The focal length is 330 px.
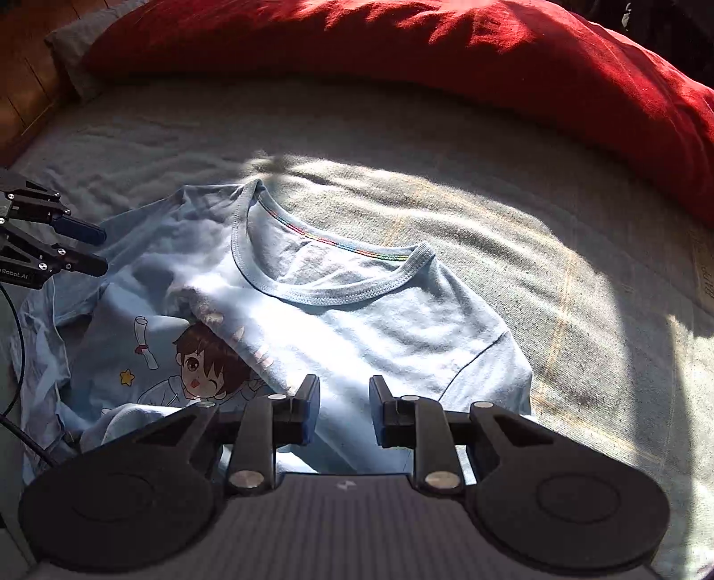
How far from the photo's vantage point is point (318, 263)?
0.257 meters

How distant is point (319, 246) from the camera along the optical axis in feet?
0.872

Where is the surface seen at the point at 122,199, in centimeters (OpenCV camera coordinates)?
(-28.6, -13.8, 33.5)

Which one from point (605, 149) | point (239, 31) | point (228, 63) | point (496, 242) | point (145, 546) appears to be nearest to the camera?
point (145, 546)

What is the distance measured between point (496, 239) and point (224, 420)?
0.250m

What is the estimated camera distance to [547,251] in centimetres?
24.7

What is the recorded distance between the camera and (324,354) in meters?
0.216

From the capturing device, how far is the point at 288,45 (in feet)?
1.245

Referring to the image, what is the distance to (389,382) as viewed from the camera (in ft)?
0.675

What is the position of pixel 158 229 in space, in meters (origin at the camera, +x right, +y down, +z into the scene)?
(-0.191, -0.079, 0.291)

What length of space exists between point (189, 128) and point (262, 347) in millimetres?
378

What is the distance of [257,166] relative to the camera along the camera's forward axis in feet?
1.073

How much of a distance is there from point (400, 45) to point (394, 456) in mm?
442

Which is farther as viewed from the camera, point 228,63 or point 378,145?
point 228,63

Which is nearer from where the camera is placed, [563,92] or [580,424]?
[580,424]

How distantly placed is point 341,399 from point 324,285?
0.096 m

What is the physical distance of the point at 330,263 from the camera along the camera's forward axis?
25.6 cm
